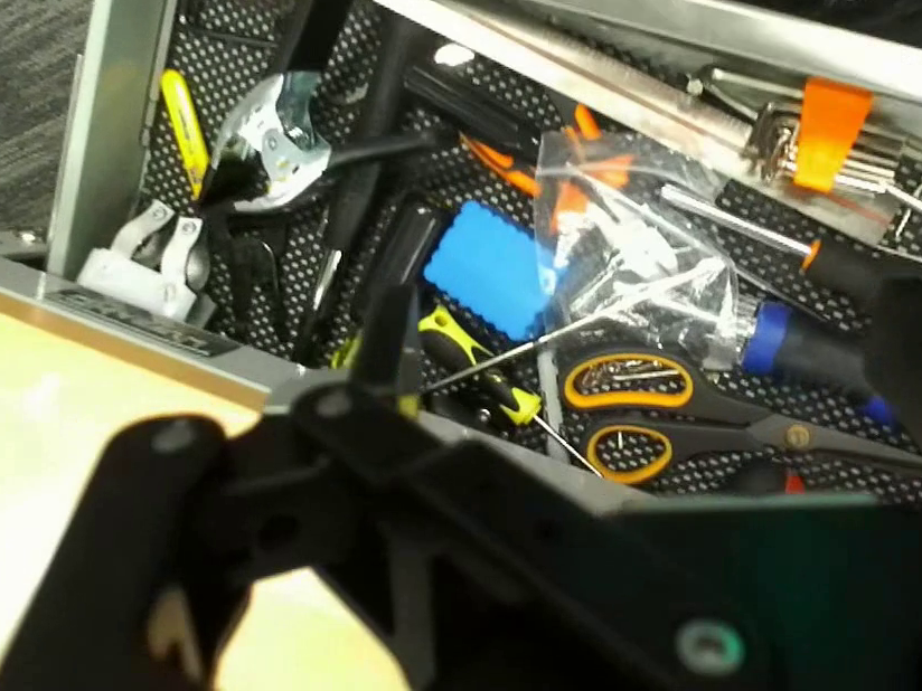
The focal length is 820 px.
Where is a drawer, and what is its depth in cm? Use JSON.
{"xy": [106, 100], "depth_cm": 46.4}
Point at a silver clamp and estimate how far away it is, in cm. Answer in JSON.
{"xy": [278, 144], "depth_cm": 43.8}
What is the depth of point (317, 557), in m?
0.108
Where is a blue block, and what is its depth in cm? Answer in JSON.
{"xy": [490, 267], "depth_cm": 42.8}
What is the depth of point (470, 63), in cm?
43.8
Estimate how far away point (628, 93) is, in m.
0.417
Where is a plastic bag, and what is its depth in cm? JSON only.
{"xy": [642, 254], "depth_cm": 40.8}
